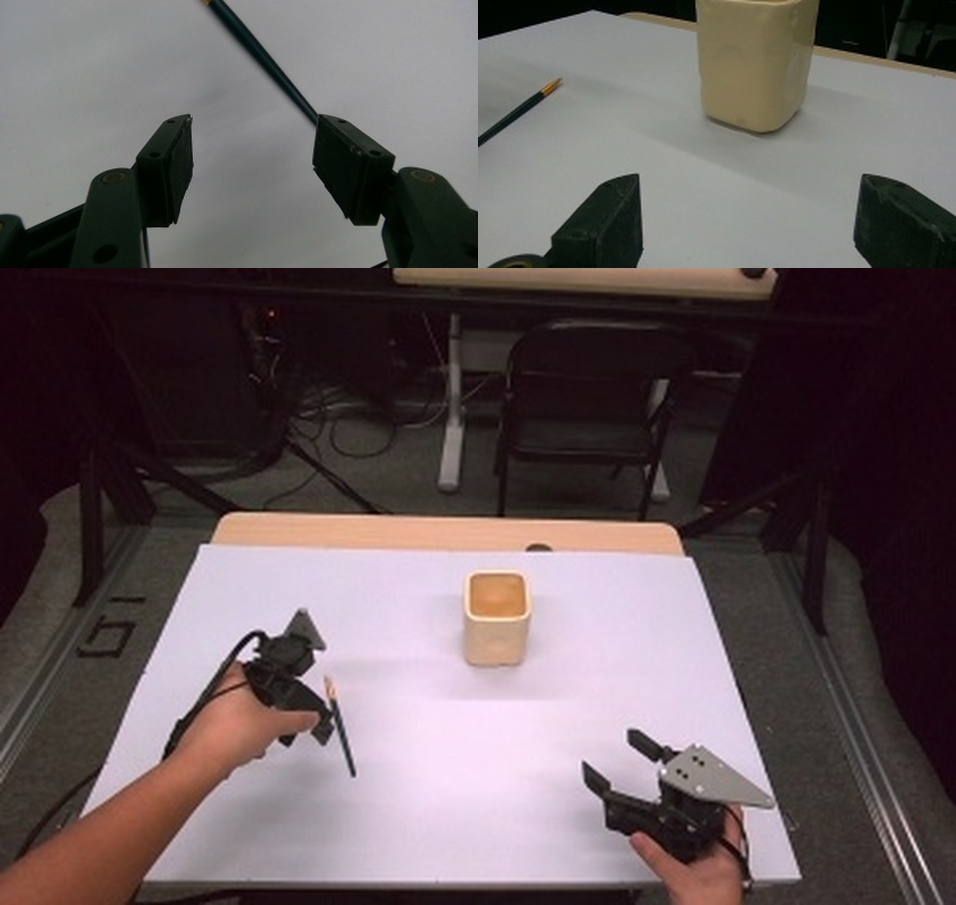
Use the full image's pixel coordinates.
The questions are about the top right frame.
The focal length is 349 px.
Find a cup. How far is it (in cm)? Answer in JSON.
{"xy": [757, 52], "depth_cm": 26.2}
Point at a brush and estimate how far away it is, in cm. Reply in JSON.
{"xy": [509, 118], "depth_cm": 33.9}
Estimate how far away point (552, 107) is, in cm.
36.3
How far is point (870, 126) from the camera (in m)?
0.32
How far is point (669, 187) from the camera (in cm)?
25.9
